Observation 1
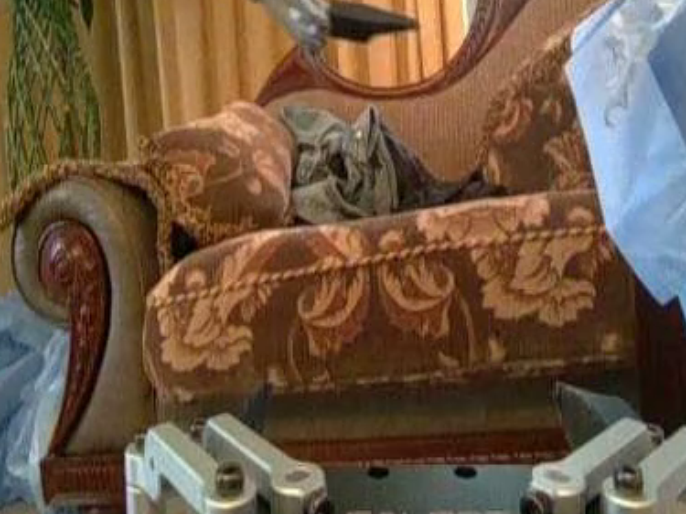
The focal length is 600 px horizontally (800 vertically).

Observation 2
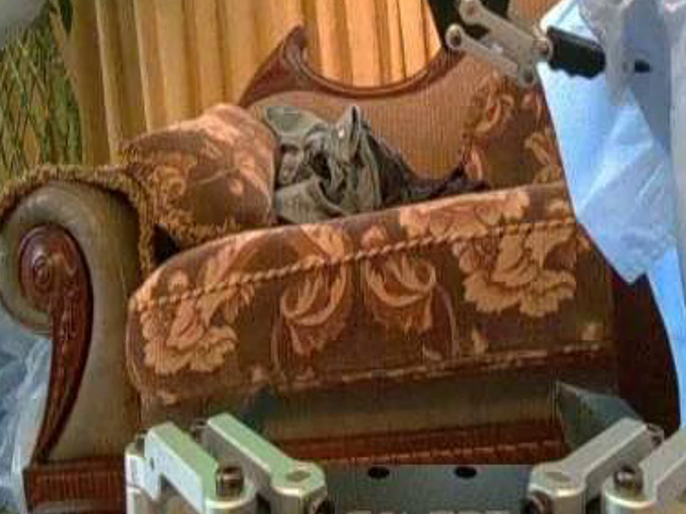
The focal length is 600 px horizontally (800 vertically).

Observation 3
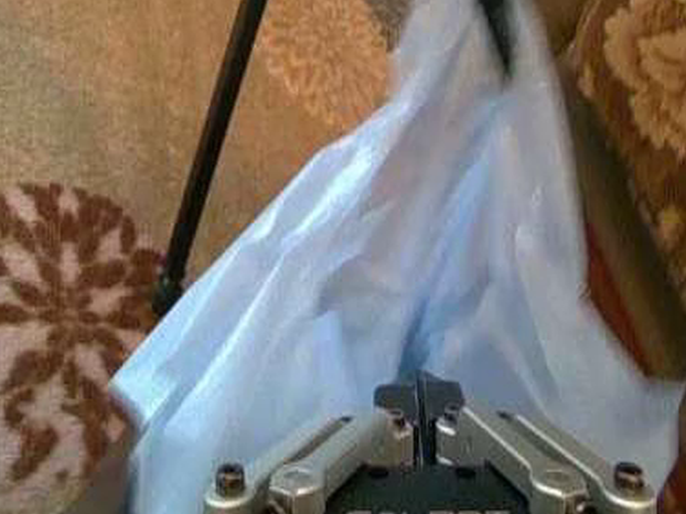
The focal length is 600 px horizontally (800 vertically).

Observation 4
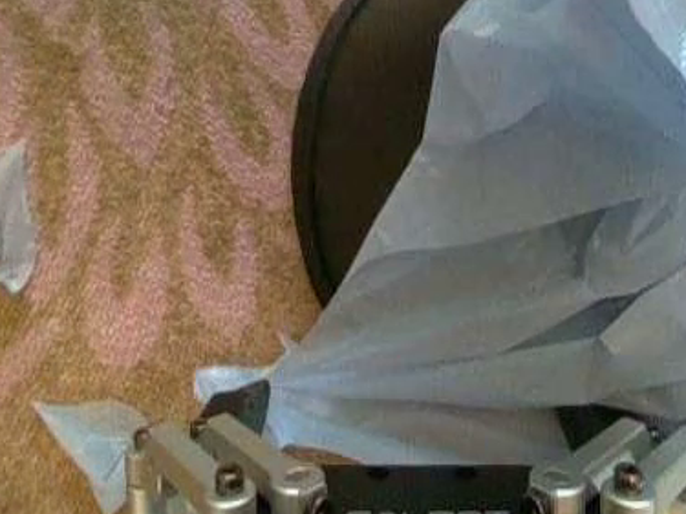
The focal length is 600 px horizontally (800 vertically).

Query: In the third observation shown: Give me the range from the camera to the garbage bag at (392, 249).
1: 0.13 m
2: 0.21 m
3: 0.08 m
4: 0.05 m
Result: 2: 0.21 m
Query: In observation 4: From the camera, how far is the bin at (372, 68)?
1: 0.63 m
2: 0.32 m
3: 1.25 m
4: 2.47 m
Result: 2: 0.32 m
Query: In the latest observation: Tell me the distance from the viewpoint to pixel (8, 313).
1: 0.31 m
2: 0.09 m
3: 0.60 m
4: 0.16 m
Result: 1: 0.31 m
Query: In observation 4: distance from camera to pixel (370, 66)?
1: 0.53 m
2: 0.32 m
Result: 2: 0.32 m
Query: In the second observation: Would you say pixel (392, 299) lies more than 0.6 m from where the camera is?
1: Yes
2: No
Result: 1: Yes
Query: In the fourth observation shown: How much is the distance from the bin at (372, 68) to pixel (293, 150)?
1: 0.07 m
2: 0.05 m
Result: 1: 0.07 m
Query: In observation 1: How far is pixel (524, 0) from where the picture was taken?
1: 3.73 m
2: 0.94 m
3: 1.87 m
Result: 3: 1.87 m
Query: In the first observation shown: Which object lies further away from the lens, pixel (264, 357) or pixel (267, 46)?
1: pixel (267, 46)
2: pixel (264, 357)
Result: 1: pixel (267, 46)
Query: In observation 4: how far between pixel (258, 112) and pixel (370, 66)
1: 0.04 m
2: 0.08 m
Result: 2: 0.08 m
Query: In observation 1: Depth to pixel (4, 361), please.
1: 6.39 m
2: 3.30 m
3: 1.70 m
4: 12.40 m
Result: 3: 1.70 m
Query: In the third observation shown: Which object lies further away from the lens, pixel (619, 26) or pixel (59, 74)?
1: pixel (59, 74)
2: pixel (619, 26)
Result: 2: pixel (619, 26)
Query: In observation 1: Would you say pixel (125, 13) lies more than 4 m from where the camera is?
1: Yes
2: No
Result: 2: No
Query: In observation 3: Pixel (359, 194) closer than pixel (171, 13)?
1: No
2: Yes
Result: 2: Yes
